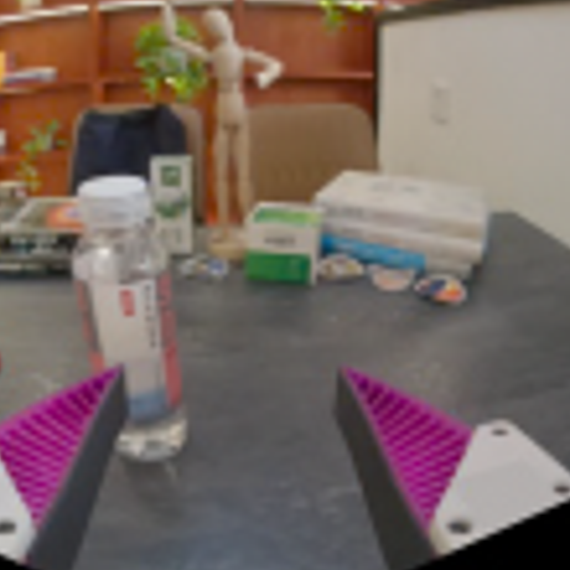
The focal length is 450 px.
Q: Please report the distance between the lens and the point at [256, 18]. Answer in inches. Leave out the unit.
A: 85.4
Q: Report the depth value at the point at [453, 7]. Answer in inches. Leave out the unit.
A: 32.5
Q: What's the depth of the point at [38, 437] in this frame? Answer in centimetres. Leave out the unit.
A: 9.9
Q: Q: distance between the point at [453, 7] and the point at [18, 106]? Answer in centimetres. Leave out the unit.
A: 246.7
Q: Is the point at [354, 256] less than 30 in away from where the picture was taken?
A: Yep.
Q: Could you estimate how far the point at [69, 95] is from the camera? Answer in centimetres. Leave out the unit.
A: 224.9
